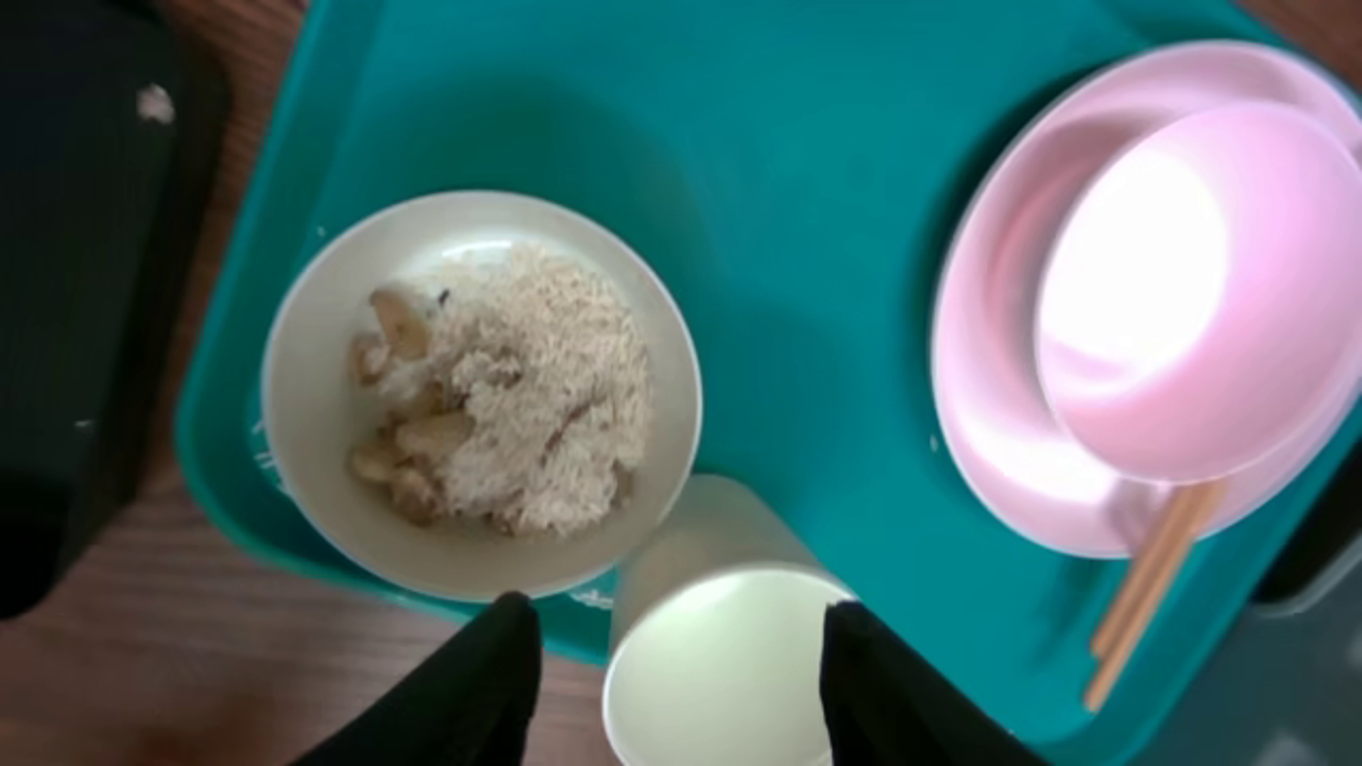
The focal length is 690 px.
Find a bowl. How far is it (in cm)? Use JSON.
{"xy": [452, 562], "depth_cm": 21.4}
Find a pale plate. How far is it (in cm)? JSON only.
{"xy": [1048, 488], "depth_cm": 27.8}
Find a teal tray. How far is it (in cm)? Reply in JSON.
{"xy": [773, 135], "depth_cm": 23.0}
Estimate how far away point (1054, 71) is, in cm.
23.9
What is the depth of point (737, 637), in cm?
18.5
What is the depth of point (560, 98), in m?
0.22
